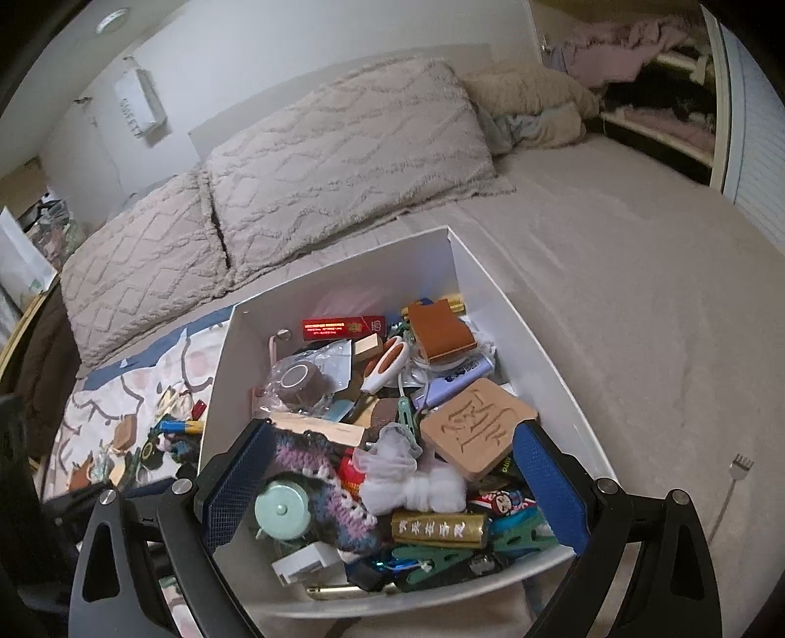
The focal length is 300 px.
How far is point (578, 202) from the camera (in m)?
0.474
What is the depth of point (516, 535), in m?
0.151
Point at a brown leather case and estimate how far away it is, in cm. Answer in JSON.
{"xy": [442, 335], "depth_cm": 25.5}
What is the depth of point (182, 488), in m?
0.064
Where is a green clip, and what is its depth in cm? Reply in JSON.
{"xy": [440, 559], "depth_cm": 15.6}
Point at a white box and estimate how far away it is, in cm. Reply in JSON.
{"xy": [431, 264], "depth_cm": 33.3}
